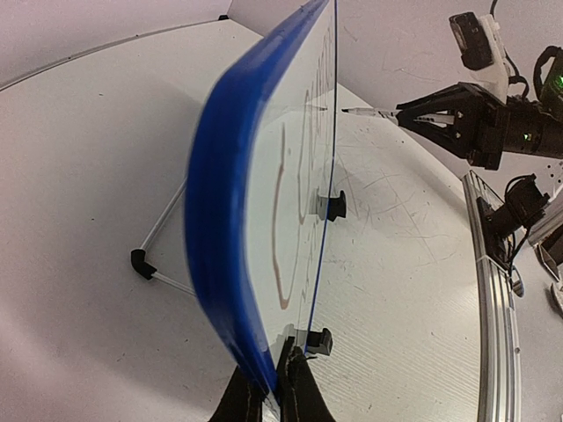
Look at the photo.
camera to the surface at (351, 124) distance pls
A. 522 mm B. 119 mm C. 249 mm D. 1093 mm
A
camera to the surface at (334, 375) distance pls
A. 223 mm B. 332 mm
A
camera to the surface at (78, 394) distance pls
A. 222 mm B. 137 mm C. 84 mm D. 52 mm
B
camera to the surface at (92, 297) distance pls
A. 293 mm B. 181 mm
B
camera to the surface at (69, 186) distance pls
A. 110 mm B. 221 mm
B
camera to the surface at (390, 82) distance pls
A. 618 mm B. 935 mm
A
